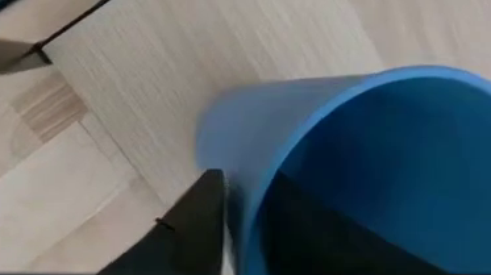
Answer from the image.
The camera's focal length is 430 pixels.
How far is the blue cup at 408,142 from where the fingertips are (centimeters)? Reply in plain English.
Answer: The separation between the fingertips and the blue cup at 408,142 measures 6.6 centimeters.
